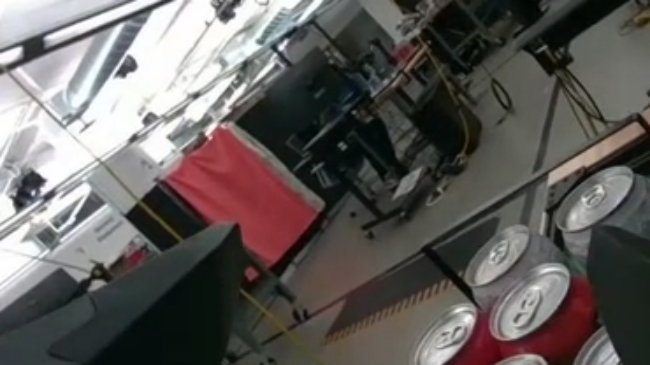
Compute the depth of point (13,239) in camera coordinates.
a) 8.79 metres b) 4.34 metres
=> b)
Ranking point (592,190) and point (136,55) by distance from the camera, which comes out farther?
a) point (136,55) b) point (592,190)
=> a)
I want to know how far point (584,221) is from the camera.
a) 0.52 metres b) 0.20 metres c) 0.83 metres d) 0.32 metres
=> d)
From the camera, how far is point (343,42)?
a) 4.55 metres b) 7.29 metres
=> a)
What's the range from the camera to point (392,300)?
a) 1.89 metres b) 3.35 metres c) 1.07 metres
=> b)
